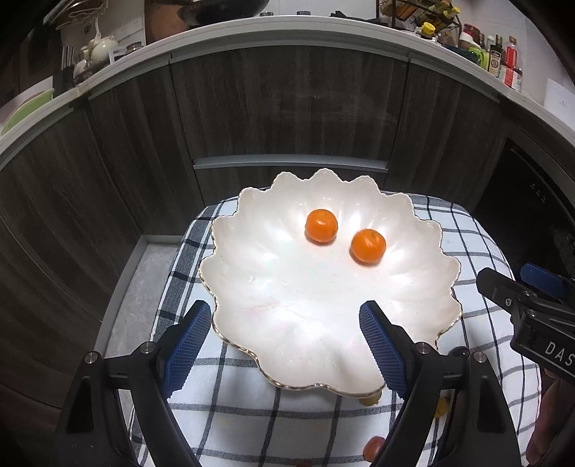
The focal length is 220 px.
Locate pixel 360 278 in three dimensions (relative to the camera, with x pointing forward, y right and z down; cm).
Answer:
(26.3, 9.5, 4.2)

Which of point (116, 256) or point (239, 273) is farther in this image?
point (116, 256)

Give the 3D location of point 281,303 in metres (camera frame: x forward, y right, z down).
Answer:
(0.243, -0.003, 0.066)

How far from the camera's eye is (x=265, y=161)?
589mm

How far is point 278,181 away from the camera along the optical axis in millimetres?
297

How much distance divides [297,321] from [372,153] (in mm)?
524

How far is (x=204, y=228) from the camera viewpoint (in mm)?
323

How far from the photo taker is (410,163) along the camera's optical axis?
1.814ft

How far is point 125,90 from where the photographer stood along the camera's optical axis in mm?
390

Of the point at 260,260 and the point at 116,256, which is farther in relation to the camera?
the point at 116,256

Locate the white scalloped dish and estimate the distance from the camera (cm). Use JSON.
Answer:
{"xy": [251, 287], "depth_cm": 24.6}

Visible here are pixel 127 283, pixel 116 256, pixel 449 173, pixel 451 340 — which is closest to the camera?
pixel 451 340

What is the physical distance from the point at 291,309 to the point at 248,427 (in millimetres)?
138

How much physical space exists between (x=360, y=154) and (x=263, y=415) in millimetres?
619

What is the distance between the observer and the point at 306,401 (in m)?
0.176

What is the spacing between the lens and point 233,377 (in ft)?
0.629

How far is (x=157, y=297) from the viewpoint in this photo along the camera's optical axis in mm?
780

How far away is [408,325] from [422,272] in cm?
7.4
